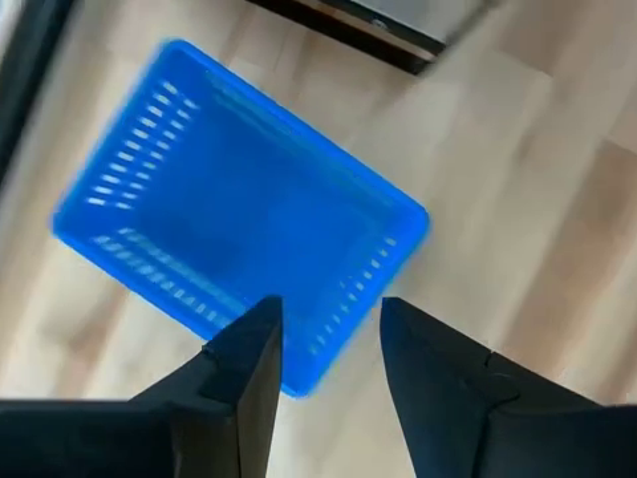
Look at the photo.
### What's the range from the camera to the spot at (5, 291)?
A: 16.7 cm B: 6.6 cm C: 26.6 cm D: 10.5 cm
C

### depth from camera for the spot at (544, 343)
A: 27.5 cm B: 14.1 cm C: 7.3 cm
A

### Depth of the spot at (370, 225) from the viewer?
A: 85.1 cm B: 26.2 cm C: 38.8 cm D: 57.5 cm
B

### Please determine how far apart the spot at (370, 225) and the spot at (55, 371) are.
A: 14.3 cm B: 9.1 cm C: 5.8 cm D: 22.4 cm
D

